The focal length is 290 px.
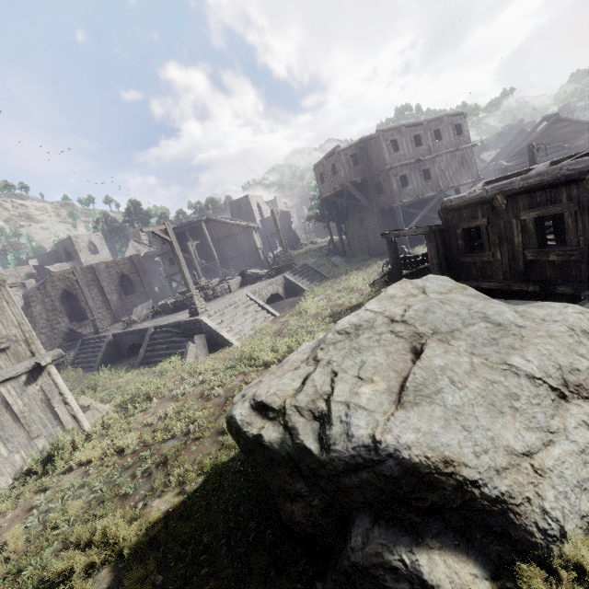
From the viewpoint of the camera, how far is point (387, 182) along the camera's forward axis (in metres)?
22.9

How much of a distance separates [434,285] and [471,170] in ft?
81.5

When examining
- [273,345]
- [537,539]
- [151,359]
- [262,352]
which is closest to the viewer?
[537,539]

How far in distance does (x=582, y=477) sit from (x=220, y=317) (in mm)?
13355

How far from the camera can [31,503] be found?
21.2 ft

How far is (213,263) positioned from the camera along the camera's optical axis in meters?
37.6

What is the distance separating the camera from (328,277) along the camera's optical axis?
23.0m

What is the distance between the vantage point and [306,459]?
11.9 ft

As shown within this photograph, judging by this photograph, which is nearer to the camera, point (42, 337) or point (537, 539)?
point (537, 539)

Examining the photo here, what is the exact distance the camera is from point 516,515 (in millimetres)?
3086

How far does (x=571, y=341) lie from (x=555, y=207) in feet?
15.5

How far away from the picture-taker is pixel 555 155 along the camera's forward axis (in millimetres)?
27484

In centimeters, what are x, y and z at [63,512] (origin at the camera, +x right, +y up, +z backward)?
(-466, -440, -596)

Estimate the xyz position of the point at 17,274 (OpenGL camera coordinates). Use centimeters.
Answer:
(-4845, 347, -5159)

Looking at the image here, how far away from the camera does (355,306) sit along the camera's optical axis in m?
13.7

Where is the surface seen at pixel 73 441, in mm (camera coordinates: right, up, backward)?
(-6265, -4155, -8336)

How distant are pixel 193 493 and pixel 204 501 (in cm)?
37

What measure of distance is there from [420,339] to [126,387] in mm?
12281

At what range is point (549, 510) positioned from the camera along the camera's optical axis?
3.13 m

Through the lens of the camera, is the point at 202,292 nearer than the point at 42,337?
Yes

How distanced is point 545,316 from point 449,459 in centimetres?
388

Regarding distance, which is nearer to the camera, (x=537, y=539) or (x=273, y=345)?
(x=537, y=539)

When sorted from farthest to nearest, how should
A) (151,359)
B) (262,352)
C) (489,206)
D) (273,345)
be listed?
(151,359)
(273,345)
(262,352)
(489,206)
